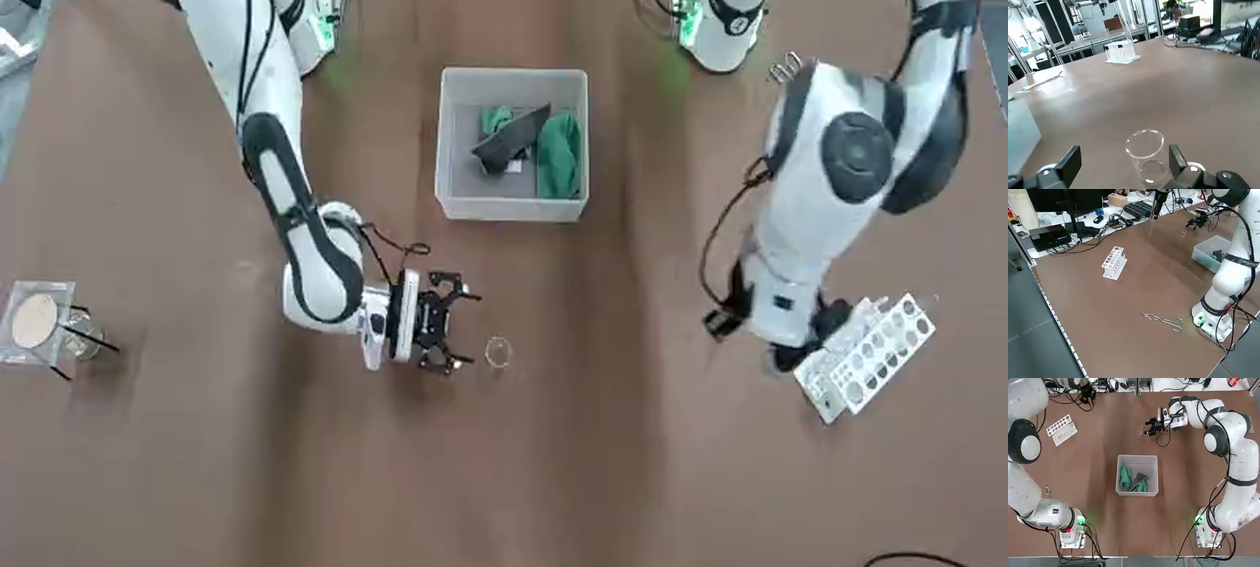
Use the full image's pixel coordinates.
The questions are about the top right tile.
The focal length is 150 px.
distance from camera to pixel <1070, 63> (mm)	1248
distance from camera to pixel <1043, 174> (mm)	95
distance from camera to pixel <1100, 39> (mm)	1981
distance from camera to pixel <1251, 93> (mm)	324
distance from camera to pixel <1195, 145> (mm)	243
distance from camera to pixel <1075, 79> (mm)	770
